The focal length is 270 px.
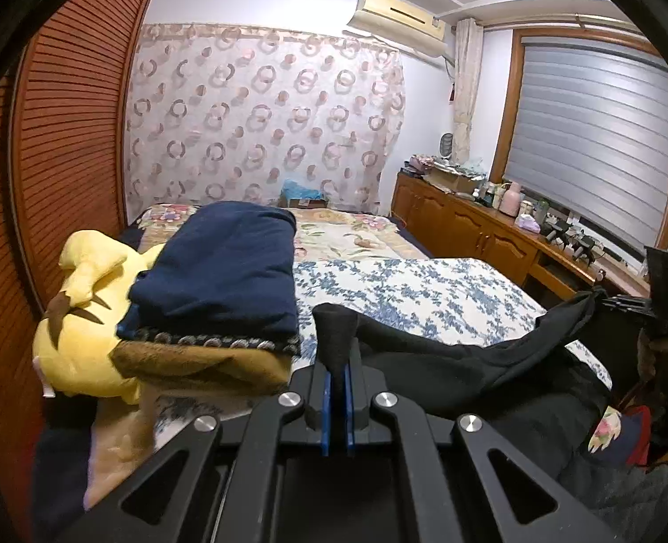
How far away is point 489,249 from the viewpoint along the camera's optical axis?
147.9 centimetres

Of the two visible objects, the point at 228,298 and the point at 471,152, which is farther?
the point at 471,152

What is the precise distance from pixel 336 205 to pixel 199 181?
114.7cm

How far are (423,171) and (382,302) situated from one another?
6.493 ft

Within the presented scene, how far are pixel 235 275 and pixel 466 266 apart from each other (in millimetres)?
518

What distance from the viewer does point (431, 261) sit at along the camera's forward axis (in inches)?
22.48

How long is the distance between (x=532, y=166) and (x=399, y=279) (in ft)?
6.121

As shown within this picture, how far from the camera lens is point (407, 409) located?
0.232 ft

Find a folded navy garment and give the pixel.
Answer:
(226, 274)

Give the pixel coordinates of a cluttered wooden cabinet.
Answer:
(474, 229)

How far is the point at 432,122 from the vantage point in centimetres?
217.9

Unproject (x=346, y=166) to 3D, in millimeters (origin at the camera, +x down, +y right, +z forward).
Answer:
(-871, 105, 2159)

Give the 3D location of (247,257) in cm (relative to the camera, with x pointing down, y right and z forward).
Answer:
(-1.6, -9.7, 29.6)

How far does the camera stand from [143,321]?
20.0 cm

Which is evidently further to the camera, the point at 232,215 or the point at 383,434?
the point at 232,215

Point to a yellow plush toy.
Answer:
[80,336]

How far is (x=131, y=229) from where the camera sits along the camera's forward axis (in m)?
0.970

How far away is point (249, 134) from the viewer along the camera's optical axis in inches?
70.97

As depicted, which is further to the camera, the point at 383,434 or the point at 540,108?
the point at 540,108

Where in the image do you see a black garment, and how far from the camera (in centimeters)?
(465, 362), 19.8 centimeters

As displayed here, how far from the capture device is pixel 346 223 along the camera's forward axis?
5.006 ft
